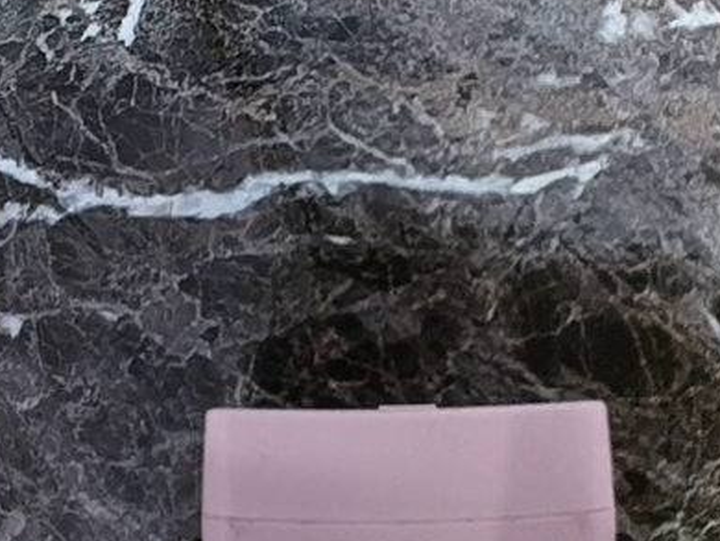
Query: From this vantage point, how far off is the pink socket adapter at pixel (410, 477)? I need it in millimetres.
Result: Roughly 82 millimetres from the viewpoint.
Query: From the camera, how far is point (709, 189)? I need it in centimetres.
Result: Approximately 14.9 centimetres.
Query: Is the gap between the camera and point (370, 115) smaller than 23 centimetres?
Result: Yes.
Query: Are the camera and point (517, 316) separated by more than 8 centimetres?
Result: Yes.
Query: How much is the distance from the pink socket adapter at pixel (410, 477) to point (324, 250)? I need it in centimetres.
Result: I'd say 8.1 centimetres.
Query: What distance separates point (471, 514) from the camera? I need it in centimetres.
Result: The depth is 8.0 centimetres.
